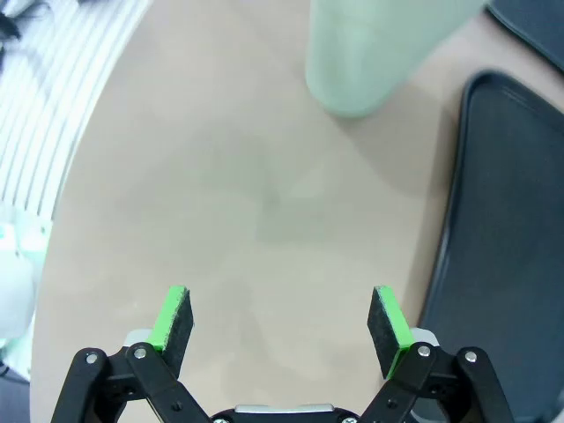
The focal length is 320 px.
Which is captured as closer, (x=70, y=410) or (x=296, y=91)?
(x=70, y=410)

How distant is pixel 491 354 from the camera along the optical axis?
0.223 metres

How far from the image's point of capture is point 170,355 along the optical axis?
104 mm

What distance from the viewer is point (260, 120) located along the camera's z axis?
0.234 meters

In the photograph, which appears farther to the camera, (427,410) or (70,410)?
(427,410)

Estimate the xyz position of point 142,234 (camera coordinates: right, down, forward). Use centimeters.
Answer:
(-10.7, 1.1, 22.5)

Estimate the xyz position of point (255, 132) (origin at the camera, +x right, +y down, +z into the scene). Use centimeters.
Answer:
(-2.1, -6.6, 23.3)

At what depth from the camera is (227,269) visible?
0.225 metres

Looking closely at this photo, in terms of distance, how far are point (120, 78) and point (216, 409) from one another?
28.6 centimetres

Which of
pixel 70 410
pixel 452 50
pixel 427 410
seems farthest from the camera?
pixel 452 50

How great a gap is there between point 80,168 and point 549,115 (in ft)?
1.516

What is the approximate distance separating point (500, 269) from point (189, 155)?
0.904ft

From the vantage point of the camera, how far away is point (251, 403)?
0.711 ft

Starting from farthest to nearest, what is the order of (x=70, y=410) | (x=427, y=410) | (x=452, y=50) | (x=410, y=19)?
1. (x=452, y=50)
2. (x=427, y=410)
3. (x=410, y=19)
4. (x=70, y=410)

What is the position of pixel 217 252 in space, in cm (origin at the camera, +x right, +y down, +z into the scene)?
(-4.8, 2.4, 22.6)

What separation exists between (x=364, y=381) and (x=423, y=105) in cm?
23.1

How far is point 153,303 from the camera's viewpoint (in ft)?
0.724

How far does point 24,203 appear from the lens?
346 millimetres

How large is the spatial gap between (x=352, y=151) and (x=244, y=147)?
82 mm

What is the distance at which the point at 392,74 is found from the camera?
0.167 m

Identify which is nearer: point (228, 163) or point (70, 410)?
point (70, 410)

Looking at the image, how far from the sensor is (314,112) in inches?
9.30

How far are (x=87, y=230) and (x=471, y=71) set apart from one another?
372 millimetres
